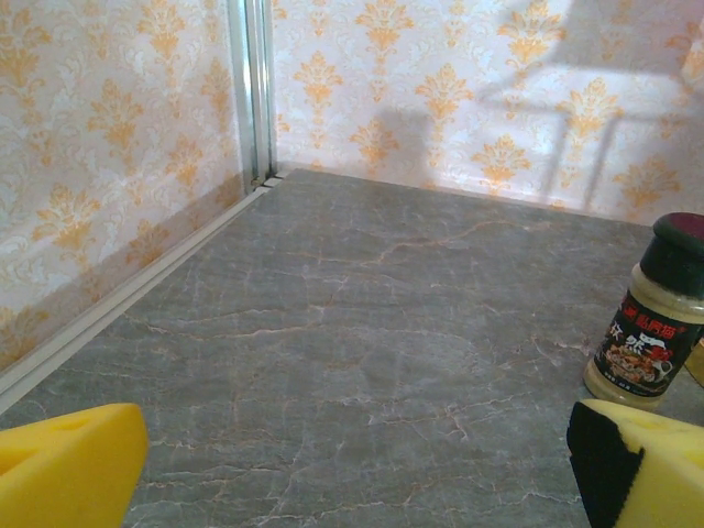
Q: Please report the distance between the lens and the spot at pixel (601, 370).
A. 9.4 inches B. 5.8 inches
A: A
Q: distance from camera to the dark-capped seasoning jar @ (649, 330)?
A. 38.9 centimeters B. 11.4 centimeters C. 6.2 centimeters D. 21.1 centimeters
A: D
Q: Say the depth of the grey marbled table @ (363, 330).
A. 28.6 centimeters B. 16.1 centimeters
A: A
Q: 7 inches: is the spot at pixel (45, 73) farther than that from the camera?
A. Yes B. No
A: A
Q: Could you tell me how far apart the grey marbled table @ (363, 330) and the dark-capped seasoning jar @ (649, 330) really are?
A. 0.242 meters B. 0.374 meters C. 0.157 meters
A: C
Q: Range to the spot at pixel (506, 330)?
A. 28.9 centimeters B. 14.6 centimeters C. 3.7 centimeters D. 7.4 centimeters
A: A
